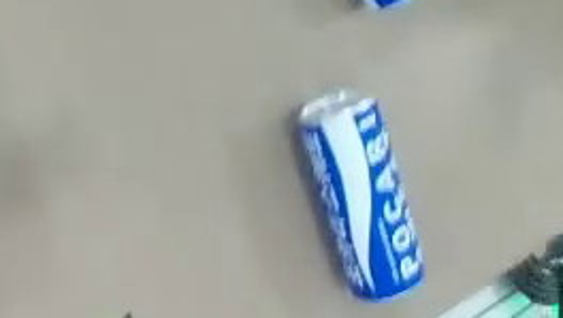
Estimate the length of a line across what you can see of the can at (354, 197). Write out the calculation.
Actual span ≈ 5.7 cm
Endpoints: (321, 207), (401, 184)
Span in pixels = √((401 − 321)² + (207 − 184)²) = 83 px
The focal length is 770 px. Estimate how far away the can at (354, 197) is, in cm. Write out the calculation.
Depth = focal length × actual span ÷ span in pixels = 770 × 5.7 ÷ 83 = 52.9 cm
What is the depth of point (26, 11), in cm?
40.6
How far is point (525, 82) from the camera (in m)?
0.72
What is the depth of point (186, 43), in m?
0.47
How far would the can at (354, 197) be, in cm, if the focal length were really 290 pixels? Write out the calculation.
Depth = focal length × actual span ÷ span in pixels = 290 × 5.7 ÷ 83 = 19.9 cm
